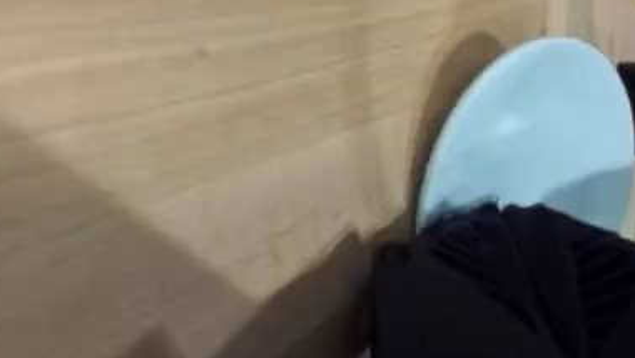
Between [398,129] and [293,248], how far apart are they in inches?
2.12

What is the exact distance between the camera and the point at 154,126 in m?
0.107

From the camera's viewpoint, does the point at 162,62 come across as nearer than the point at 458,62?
Yes

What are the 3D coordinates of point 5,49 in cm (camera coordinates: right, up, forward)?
(-4.2, 1.8, 8.6)

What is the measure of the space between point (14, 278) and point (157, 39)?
0.044 meters

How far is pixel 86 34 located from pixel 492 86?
130mm

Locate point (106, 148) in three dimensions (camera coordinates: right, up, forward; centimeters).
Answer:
(-3.4, 0.5, 10.0)

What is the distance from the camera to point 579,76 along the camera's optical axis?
197 mm

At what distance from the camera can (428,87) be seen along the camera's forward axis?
0.182 metres

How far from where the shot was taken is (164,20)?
10.6 centimetres

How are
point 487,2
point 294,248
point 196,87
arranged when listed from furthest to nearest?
point 487,2 > point 294,248 > point 196,87

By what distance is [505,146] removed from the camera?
19.5 centimetres

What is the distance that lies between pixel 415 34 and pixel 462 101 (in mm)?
28

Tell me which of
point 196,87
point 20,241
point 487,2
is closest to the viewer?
point 20,241

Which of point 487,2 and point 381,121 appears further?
point 487,2

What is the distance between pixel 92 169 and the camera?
0.099 m

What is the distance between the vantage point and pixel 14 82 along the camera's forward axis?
0.287 feet

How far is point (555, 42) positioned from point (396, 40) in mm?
57

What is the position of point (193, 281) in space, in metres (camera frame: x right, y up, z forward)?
(-0.023, -0.019, 0.118)

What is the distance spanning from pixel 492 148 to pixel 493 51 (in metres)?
0.053

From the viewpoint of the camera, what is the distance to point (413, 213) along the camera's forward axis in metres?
0.182

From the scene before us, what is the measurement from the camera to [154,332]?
0.111 metres

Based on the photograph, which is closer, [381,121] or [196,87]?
[196,87]
